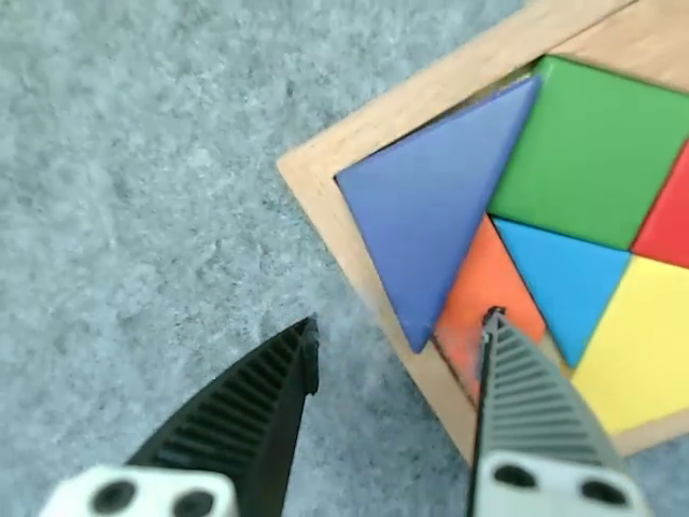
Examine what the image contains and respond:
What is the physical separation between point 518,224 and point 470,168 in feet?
0.06

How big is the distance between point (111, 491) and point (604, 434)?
0.08 m

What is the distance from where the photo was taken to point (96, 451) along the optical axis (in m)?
0.16

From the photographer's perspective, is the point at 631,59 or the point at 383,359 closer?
the point at 631,59

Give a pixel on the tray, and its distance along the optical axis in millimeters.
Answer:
(398,127), 107 millimeters

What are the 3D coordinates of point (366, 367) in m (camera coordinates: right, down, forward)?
(0.006, 0.031, 0.139)

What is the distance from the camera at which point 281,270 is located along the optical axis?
130 mm

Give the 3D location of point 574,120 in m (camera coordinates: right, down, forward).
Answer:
(0.049, -0.030, 0.104)

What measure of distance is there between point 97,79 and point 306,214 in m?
0.06

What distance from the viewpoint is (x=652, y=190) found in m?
0.11

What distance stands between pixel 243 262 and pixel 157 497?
0.222 ft

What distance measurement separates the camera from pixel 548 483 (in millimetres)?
72

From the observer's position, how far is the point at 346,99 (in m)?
0.11

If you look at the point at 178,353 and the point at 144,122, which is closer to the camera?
the point at 144,122

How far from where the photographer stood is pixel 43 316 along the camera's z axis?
13.8cm

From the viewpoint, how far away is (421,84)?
104 millimetres

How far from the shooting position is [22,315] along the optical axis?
138mm

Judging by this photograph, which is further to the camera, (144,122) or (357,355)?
(357,355)

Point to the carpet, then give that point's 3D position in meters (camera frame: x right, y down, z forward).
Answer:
(129,215), at (-0.056, -0.011, 0.126)
